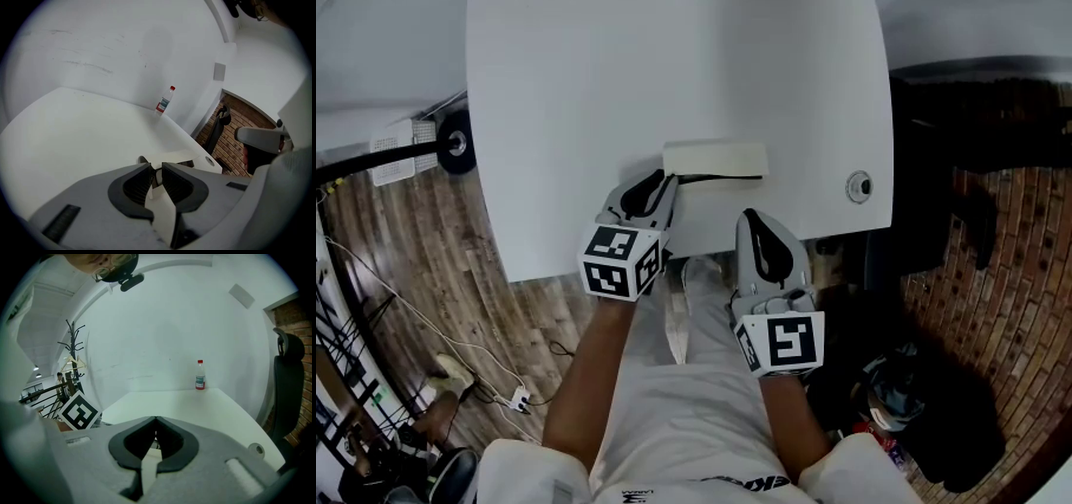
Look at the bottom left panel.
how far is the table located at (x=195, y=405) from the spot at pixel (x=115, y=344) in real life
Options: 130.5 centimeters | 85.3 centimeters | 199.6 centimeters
85.3 centimeters
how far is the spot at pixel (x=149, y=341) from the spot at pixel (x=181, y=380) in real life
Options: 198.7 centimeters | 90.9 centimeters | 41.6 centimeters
41.6 centimeters
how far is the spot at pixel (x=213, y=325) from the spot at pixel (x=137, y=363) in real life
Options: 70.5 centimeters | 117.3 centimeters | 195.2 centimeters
70.5 centimeters
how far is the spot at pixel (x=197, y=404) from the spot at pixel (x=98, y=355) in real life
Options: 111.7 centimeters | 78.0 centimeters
111.7 centimeters
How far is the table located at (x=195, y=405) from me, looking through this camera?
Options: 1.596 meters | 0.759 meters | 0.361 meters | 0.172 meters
0.361 meters
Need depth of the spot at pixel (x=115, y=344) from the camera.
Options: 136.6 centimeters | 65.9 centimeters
65.9 centimeters
